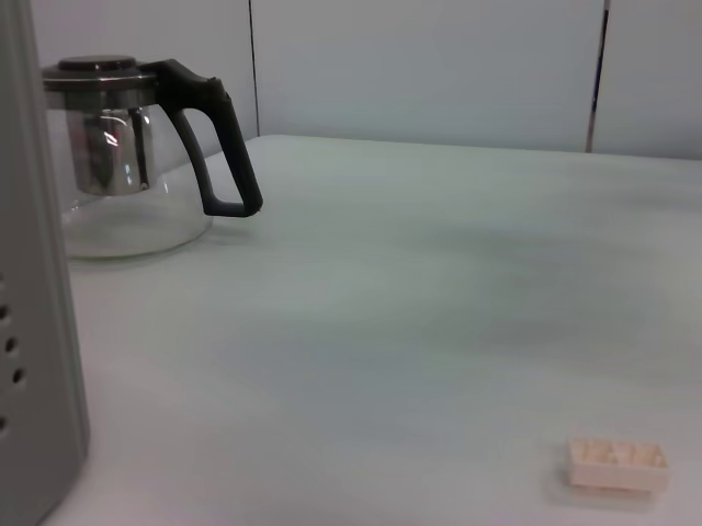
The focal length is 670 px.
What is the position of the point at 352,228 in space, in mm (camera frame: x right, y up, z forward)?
(6, 29, 496)

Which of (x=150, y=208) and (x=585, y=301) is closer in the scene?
(x=585, y=301)

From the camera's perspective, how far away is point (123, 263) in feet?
1.428

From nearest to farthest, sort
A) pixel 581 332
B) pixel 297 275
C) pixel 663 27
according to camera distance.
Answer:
pixel 581 332 → pixel 297 275 → pixel 663 27

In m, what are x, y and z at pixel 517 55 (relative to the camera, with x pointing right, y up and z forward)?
(0.181, 0.223, 0.706)

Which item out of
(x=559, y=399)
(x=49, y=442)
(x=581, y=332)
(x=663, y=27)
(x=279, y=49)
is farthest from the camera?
(x=279, y=49)

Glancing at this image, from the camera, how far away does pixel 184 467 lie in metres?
0.249

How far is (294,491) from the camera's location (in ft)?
0.776

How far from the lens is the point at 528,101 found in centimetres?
71.9

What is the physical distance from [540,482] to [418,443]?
0.153ft

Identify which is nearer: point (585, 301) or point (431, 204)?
point (585, 301)

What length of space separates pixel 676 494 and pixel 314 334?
0.176m

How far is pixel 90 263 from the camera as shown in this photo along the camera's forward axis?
435mm

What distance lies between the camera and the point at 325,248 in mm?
458

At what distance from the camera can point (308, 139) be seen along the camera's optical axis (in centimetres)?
79.5

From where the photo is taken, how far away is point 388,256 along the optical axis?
0.441 meters

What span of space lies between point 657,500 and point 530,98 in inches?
22.03

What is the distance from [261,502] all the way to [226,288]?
184mm

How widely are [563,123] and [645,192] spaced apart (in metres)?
0.172

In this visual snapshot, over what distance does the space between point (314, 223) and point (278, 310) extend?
15.1cm

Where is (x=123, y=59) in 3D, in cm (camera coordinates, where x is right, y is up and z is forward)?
(-13.9, 13.1, 42.3)

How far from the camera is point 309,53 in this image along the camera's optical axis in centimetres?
78.1

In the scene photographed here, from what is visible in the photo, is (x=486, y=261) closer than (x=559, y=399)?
No
